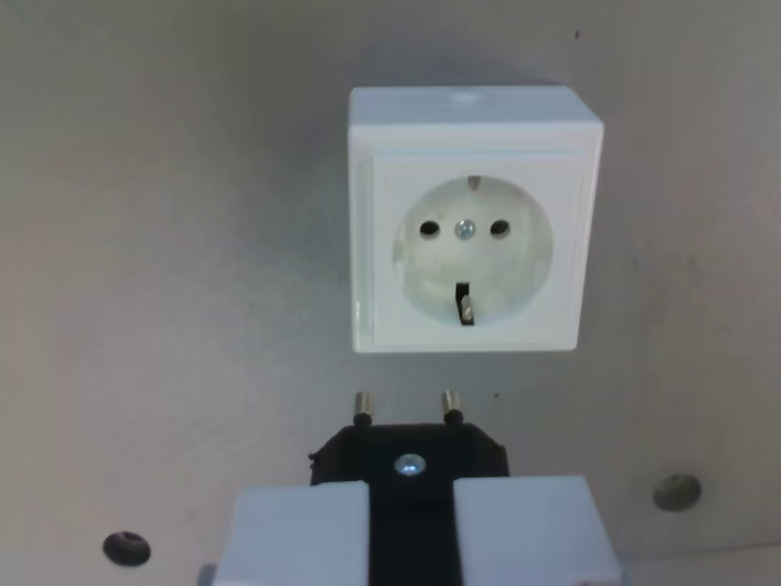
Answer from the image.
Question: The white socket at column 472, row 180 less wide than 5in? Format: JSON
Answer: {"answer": true}

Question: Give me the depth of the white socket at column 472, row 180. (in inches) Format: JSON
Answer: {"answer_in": 7.2}

